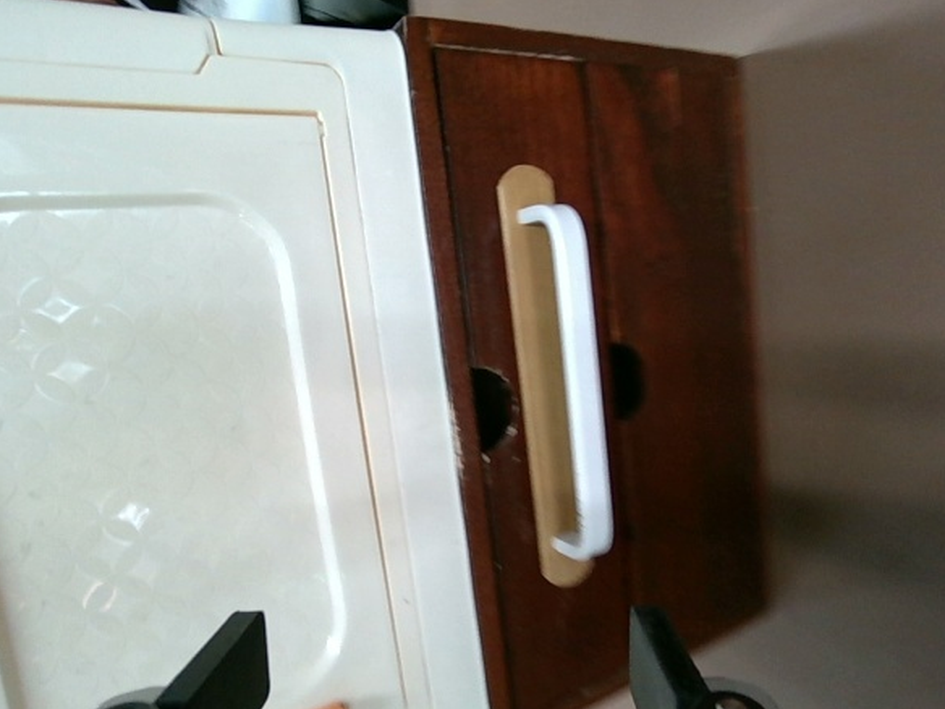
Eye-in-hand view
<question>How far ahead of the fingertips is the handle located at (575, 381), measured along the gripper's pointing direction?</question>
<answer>Roughly 4.8 in</answer>
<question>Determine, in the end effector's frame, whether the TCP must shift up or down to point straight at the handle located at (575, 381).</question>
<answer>Up</answer>
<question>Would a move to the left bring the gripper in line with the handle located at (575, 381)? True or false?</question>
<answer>False</answer>
